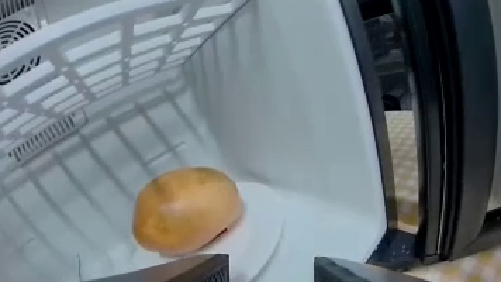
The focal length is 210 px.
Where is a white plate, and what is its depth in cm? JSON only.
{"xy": [251, 241], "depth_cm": 17.1}
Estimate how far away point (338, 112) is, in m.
0.119
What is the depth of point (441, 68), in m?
0.075
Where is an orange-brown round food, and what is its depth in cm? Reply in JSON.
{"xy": [186, 206], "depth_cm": 15.7}
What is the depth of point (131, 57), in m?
0.121
